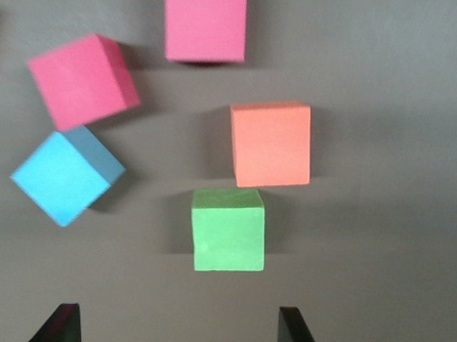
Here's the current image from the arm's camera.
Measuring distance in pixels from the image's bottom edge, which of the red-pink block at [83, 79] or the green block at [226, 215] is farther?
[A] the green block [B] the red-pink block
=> [B] the red-pink block
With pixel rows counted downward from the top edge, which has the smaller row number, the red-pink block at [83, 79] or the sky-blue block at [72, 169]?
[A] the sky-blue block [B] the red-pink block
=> [B] the red-pink block
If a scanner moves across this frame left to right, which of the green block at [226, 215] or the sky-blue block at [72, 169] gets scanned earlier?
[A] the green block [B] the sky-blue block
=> [B] the sky-blue block
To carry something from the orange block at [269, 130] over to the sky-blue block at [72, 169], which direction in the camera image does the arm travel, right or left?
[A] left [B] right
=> [A] left
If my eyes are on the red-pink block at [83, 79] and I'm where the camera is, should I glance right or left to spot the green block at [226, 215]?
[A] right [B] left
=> [A] right
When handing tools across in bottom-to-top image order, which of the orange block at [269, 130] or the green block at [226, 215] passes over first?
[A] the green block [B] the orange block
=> [A] the green block
